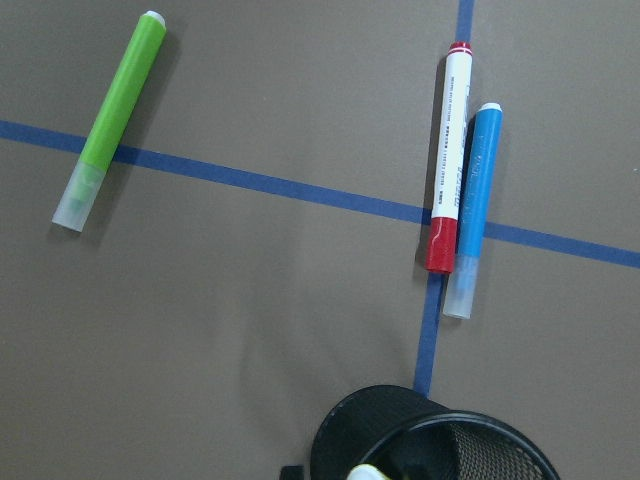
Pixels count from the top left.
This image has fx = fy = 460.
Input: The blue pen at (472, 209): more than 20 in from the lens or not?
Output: No.
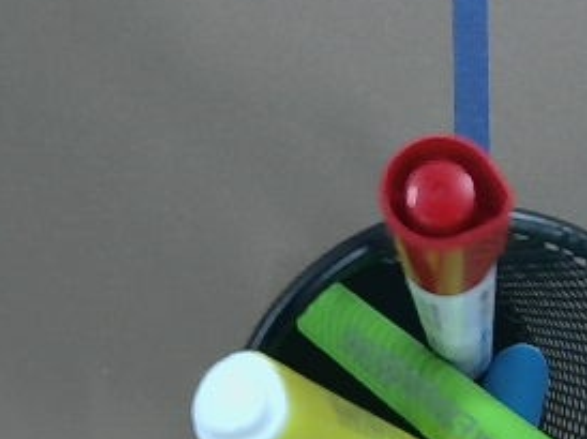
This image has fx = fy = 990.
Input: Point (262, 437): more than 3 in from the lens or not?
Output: Yes.
